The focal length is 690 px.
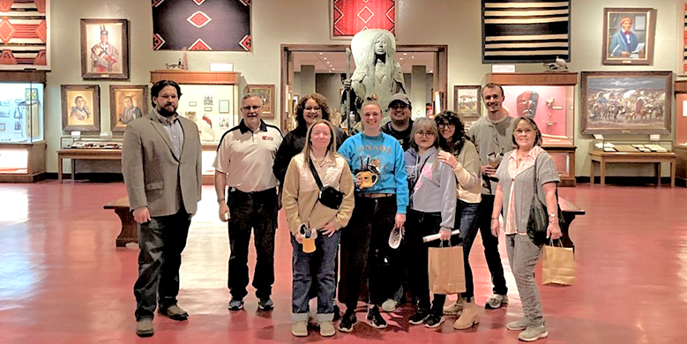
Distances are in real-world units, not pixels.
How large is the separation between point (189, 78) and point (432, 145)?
35.7ft

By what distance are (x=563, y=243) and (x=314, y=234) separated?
3773mm

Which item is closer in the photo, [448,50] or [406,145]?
[406,145]

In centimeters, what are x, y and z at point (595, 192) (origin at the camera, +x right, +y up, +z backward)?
(486, -40, -1337)

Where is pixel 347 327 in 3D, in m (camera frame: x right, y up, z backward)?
(0.02, -1.04, -4.63)

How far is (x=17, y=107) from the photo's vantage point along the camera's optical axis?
15451 mm

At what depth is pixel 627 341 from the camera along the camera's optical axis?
4.47m

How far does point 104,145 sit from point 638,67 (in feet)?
39.0

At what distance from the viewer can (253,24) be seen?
15.4 metres

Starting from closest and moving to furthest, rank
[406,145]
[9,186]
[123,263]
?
1. [406,145]
2. [123,263]
3. [9,186]

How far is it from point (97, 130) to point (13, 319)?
11376mm

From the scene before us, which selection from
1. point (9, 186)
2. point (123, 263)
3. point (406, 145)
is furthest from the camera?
point (9, 186)

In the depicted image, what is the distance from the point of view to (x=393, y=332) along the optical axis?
461 centimetres

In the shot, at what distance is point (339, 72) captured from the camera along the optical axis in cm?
3202

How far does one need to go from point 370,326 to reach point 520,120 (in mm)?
1710

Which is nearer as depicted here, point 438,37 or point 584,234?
point 584,234

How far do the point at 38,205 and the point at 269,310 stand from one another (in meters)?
7.38

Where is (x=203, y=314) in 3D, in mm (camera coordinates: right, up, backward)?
(-1029, -1046, -5091)

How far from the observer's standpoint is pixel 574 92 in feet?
49.3

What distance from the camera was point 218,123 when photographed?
1510cm

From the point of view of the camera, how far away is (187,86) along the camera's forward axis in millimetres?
14926

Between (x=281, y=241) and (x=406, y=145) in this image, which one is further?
(x=281, y=241)

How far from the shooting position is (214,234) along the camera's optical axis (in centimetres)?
858
